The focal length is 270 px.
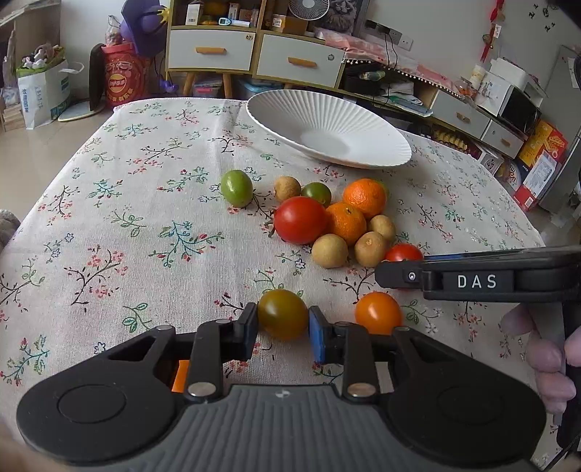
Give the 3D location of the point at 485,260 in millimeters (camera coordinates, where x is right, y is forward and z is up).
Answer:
(87, 91, -5)

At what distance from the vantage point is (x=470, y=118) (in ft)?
3.709

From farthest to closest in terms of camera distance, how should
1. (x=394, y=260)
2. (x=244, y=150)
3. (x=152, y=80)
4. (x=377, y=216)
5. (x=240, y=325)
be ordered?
1. (x=152, y=80)
2. (x=244, y=150)
3. (x=377, y=216)
4. (x=394, y=260)
5. (x=240, y=325)

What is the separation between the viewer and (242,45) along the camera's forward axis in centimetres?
86.1

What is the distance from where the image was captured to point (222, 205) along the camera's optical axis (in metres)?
0.225

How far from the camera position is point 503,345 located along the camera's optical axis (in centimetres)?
17.8

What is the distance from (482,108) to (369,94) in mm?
873

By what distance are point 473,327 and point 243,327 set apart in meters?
0.204

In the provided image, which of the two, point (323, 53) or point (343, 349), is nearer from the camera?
point (343, 349)

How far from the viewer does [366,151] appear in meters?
0.316

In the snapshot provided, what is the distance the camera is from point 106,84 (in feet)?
2.935

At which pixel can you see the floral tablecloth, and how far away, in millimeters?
(108, 225), 183 millimeters

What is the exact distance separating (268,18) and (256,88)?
34.6cm

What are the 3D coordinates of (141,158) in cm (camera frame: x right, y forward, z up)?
(-15.1, 25.0, 9.7)

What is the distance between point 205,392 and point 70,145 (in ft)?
3.899

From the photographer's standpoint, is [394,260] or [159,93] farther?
[159,93]

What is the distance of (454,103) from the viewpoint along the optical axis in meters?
1.067

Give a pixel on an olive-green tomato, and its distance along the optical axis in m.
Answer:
(282, 312), 0.140 m

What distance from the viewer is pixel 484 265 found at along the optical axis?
8.9 centimetres

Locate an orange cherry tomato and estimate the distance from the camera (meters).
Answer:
(378, 312), 0.158 meters
